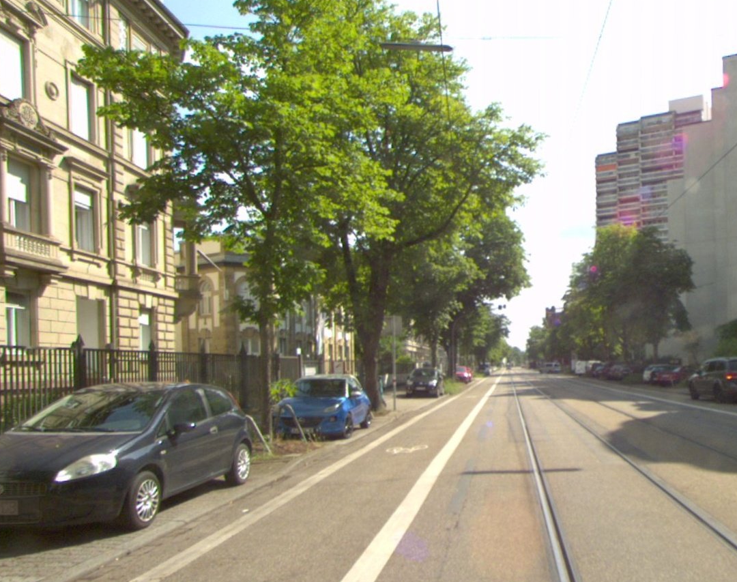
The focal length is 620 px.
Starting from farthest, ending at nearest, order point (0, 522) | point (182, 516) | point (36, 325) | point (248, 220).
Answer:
point (36, 325), point (248, 220), point (182, 516), point (0, 522)

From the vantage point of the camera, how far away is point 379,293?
67.5 feet

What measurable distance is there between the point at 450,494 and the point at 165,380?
36.5ft

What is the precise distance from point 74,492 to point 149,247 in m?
23.2

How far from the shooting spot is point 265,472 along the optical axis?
1073cm

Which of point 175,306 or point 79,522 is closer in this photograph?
point 79,522

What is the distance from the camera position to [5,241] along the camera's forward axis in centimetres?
2106

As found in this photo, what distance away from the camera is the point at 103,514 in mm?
6490

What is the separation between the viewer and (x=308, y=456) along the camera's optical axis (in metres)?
11.9

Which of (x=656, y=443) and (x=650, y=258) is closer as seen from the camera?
(x=656, y=443)

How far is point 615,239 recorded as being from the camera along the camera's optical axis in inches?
2347

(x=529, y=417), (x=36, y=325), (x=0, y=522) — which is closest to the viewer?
(x=0, y=522)

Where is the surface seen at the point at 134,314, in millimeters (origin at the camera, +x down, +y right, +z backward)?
(1084, -8357, -26872)

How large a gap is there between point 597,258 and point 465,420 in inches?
1793

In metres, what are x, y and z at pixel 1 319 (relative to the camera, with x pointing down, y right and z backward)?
(1.02, -9.93, -21.14)

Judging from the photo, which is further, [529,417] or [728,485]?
[529,417]

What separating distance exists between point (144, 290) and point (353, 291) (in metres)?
9.94

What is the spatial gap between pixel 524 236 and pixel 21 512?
42390 millimetres

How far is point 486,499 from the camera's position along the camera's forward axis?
734 cm

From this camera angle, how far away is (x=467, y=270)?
1481 inches

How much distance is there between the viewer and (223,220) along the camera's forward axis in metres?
13.9

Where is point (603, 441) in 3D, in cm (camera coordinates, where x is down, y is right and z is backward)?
(303, 481, -1170)

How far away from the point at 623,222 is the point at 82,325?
159 ft
